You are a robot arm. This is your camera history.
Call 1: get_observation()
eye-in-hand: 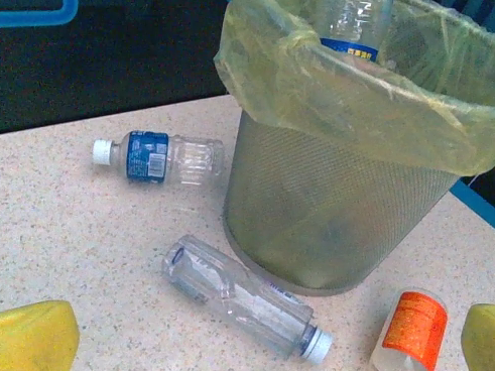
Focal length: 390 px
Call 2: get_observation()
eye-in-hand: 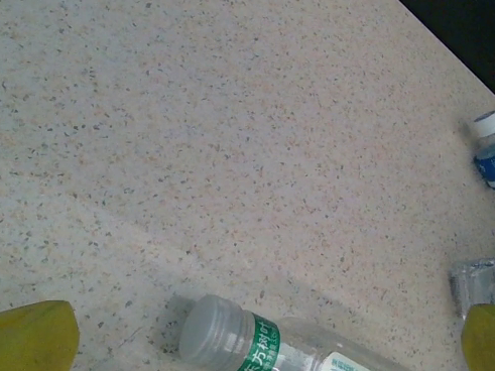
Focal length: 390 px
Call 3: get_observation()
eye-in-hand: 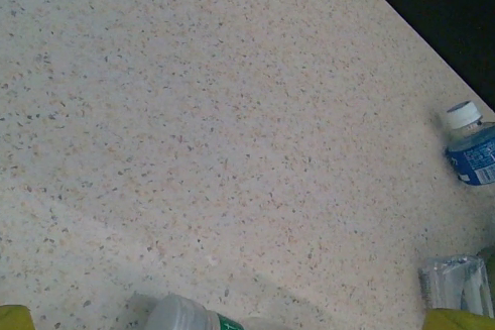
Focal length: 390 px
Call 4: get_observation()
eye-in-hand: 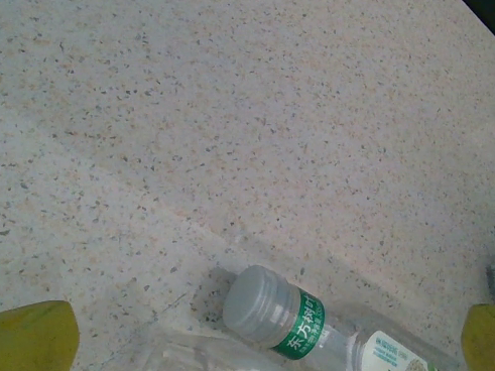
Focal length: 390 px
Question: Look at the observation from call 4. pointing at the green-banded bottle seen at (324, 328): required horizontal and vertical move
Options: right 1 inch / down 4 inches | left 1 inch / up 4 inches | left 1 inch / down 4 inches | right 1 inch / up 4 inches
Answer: right 1 inch / down 4 inches

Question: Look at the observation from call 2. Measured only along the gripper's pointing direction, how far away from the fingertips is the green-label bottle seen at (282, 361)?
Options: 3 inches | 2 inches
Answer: 3 inches

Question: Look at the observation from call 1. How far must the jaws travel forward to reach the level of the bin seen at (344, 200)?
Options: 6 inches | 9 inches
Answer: 9 inches

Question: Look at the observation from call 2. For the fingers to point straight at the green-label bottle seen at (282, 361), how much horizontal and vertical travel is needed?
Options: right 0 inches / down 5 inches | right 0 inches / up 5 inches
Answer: right 0 inches / down 5 inches

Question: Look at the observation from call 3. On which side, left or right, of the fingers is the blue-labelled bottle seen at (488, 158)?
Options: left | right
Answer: right

